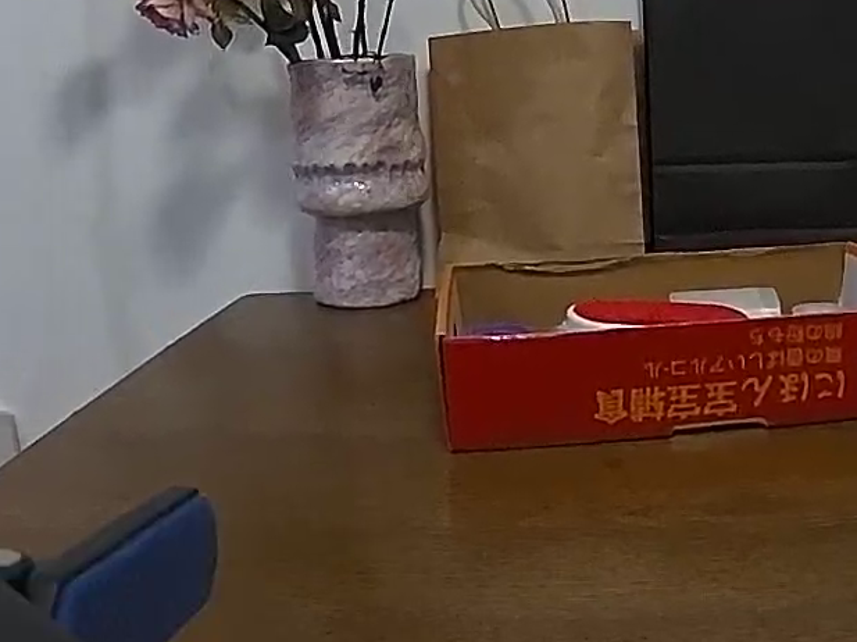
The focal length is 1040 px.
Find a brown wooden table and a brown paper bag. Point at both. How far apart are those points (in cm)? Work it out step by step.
Brown wooden table: pixel (556, 564), depth ≈ 45.2 cm
Brown paper bag: pixel (535, 147), depth ≈ 99.6 cm
Gap in the image plane ≈ 23.5 cm
Depth gap = 99.6 - 45.2 = 54.4 cm
Total distance = √(gap in the image plane² + depth gap²) = √(23.5² + 54.4²) = 59.3 cm
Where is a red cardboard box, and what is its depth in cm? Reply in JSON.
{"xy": [702, 391], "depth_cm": 60.0}
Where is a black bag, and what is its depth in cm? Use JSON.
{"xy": [778, 99], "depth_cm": 93.1}
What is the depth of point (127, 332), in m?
1.129
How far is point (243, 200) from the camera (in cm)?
109.4
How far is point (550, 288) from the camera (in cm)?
81.2
